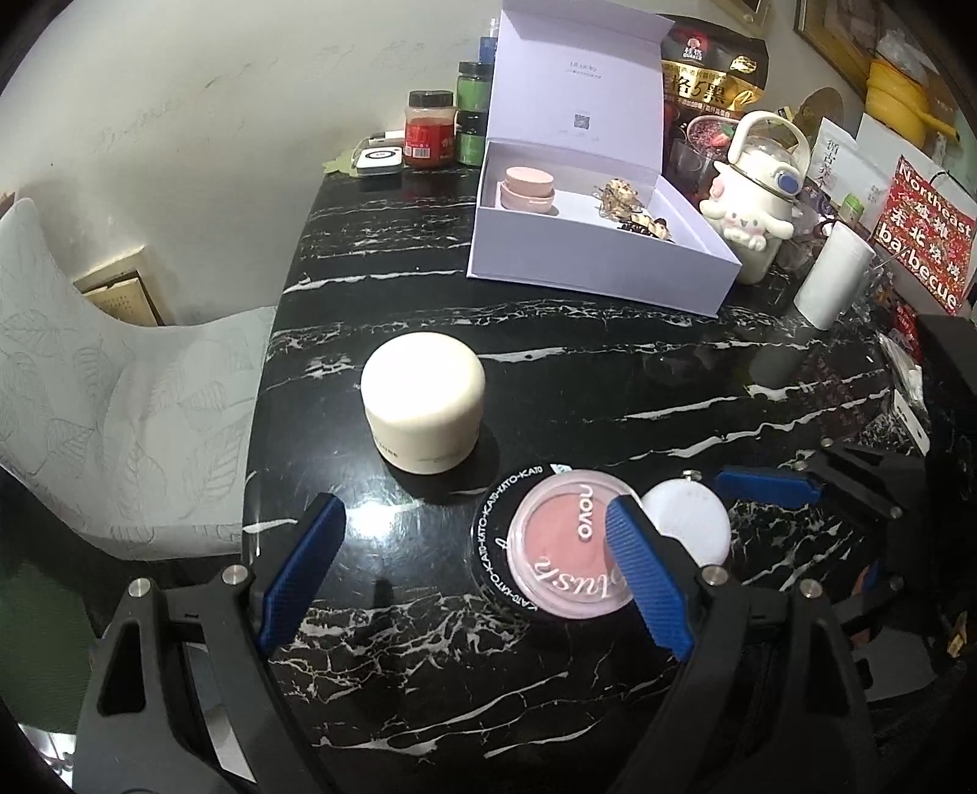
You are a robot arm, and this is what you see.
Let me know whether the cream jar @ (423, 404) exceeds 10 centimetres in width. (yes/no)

No.

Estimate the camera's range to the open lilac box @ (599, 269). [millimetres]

The camera is 263 millimetres from the open lilac box @ (599, 269).

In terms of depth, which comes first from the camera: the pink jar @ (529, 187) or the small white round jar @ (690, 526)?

The small white round jar is closer.

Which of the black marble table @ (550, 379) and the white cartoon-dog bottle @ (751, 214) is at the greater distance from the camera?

The white cartoon-dog bottle sits farther back.

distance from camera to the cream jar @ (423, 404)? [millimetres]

Roughly 144 millimetres.

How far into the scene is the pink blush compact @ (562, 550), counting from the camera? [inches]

Roughly 4.7 inches.

